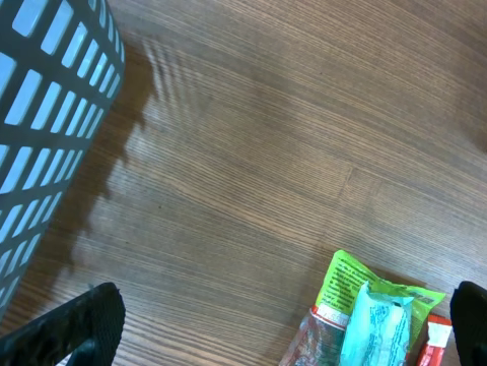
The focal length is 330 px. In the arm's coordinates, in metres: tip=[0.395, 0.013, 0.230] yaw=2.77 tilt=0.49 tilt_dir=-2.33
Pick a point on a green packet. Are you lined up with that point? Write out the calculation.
Green packet: pixel (347, 272)
Going straight down, the gripper lands at: (241, 215)
Offset right in the image ≈ 0.106 m
Offset up in the image ≈ -0.059 m
Image right, in the arm's axes = (cos(yaw), sin(yaw)) = (cos(2.77), sin(2.77)) = (-0.932, 0.363)
Image up, in the arm's axes = (-sin(yaw), cos(yaw)) = (-0.363, -0.932)
Move = offset right · image right + offset up · image up = 0.106 · (-0.932, 0.363) + (-0.059) · (-0.363, -0.932) = (-0.077, 0.093) m
New position = tip + move = (0.395, 0.013) + (-0.077, 0.093) = (0.318, 0.106) m
Length of the move = √((-0.077)² + 0.093²) = 0.121 m
Lined up (within 0.02 m)? 0.121 ≥ 0.02, so no
